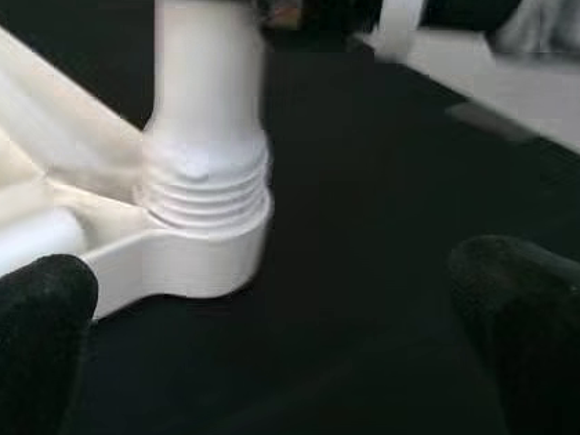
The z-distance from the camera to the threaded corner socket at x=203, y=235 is 7.8 in.
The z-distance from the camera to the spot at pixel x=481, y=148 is 14.2 in.
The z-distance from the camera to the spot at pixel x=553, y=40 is 5.7 in.
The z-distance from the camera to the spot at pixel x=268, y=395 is 7.7 in.
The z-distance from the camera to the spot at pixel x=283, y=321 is 8.8 in.
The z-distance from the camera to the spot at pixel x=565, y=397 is 2.9 in.
